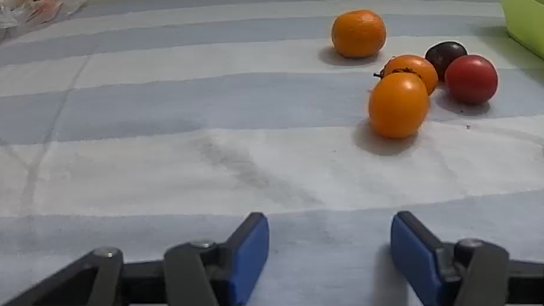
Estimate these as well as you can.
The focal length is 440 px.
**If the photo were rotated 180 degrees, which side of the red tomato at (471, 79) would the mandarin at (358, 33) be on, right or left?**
right

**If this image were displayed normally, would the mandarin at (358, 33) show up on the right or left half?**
right

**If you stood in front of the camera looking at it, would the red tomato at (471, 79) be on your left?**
yes

